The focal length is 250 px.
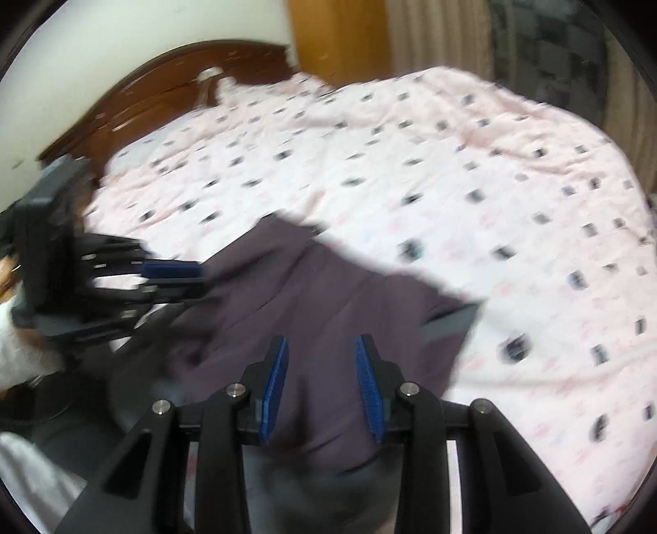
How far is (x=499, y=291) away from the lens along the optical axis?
235 mm

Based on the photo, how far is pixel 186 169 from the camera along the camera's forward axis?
626 mm

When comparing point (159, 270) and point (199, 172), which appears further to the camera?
point (199, 172)

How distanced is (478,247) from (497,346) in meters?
0.143

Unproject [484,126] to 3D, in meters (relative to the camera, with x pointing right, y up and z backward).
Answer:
(0.425, 0.388, -0.469)

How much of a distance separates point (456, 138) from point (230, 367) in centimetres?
70.6

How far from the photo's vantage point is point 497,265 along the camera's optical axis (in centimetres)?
26.0

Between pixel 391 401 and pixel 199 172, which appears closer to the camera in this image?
pixel 391 401

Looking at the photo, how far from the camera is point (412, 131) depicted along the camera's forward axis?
1.980 ft

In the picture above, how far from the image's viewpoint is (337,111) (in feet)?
2.291

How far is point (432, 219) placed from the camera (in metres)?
0.330

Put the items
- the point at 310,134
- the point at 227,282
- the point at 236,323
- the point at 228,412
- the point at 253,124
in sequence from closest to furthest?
the point at 228,412
the point at 236,323
the point at 227,282
the point at 310,134
the point at 253,124

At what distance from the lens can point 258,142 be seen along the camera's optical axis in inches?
27.78

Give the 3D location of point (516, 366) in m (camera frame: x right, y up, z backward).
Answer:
(0.185, -0.087, -0.174)

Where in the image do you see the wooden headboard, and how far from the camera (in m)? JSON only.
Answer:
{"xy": [164, 86], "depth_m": 0.902}

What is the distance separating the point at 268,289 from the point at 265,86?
1.468 meters

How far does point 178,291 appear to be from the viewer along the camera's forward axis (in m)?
0.173

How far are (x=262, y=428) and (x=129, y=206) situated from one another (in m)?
0.725
